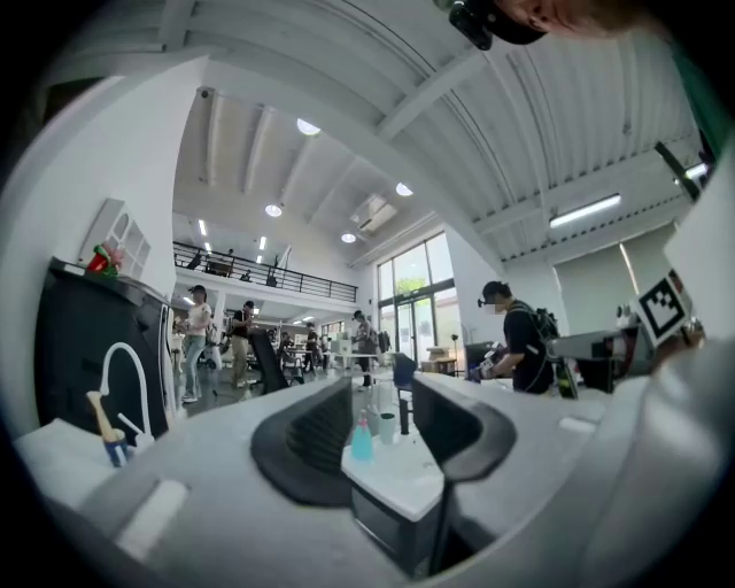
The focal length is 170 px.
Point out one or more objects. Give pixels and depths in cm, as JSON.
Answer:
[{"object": "far-off bottle", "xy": [362, 439], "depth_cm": 50.0}]

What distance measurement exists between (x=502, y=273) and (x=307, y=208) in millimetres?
6307

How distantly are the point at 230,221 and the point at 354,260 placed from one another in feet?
16.27

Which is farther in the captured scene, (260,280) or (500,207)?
(260,280)

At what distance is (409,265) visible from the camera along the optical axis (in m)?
5.91

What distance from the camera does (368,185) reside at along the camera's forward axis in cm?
490.8

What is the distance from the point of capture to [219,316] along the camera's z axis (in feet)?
12.75

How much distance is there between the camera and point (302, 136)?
343.1cm

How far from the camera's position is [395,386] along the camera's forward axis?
1826mm

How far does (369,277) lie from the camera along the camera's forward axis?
6.89 m

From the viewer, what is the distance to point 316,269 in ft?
21.14

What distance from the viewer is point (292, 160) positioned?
13.330ft

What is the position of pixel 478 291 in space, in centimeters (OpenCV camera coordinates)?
(246.0, 1.7, 371.9)

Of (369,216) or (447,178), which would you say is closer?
(447,178)

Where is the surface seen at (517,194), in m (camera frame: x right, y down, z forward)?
(1.827, -1.220, 1.660)

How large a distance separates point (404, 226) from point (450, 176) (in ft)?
13.14

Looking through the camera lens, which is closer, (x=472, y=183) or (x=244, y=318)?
(x=472, y=183)

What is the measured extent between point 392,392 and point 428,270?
3.71 metres
